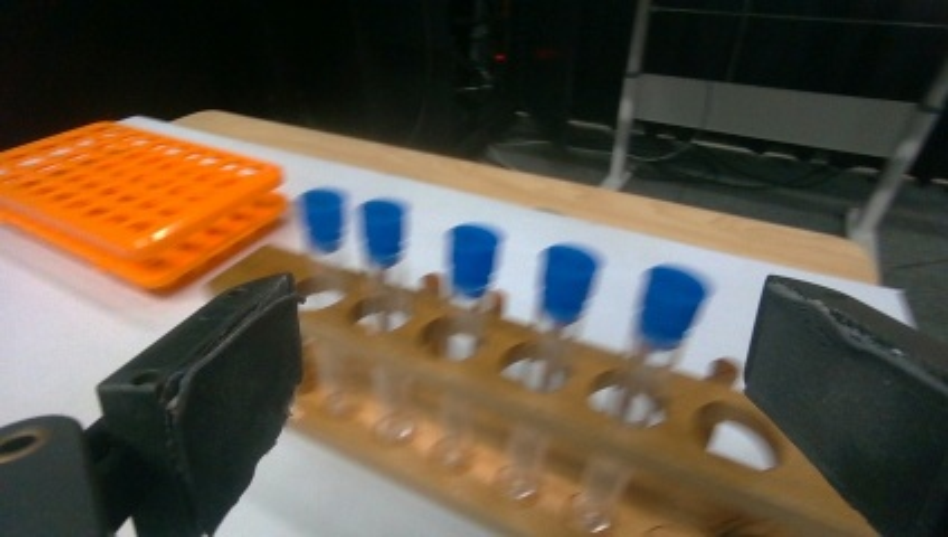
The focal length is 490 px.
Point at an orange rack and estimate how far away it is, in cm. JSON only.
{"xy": [137, 198], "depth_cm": 34.1}
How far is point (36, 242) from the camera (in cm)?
38.1
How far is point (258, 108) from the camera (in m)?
1.583
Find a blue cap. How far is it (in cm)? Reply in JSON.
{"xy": [571, 262], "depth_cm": 13.3}
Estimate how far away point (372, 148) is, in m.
0.563
